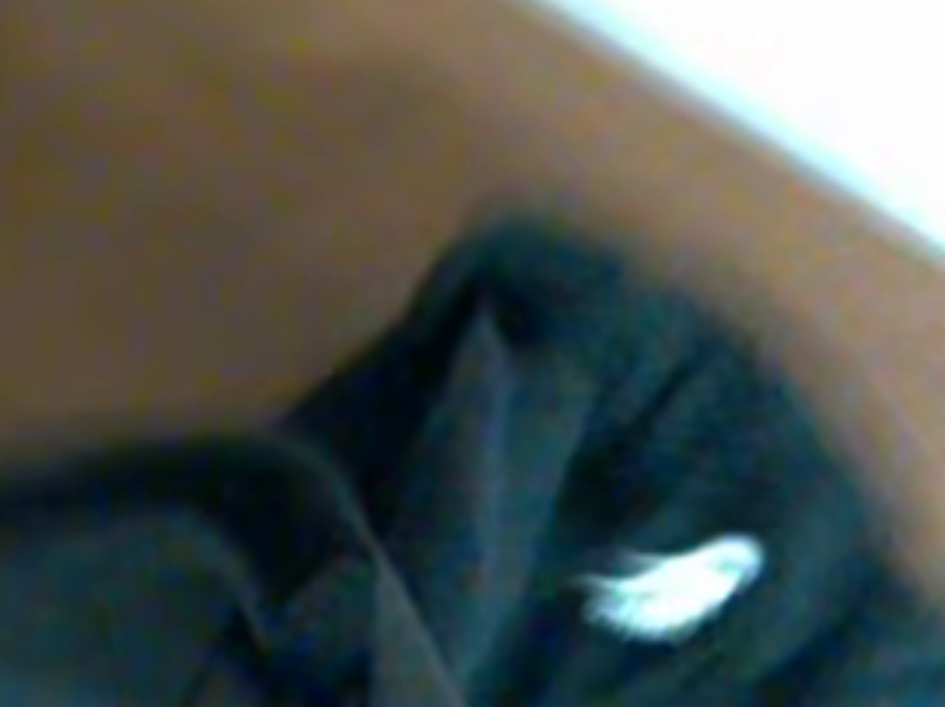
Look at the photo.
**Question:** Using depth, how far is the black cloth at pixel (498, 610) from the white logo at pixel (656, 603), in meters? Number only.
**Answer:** 0.044

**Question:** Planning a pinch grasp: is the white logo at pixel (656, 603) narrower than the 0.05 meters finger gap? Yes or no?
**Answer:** yes

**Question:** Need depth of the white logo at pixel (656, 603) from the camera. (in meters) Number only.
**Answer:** 0.312

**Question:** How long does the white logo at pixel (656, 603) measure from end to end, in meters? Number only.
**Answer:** 0.048

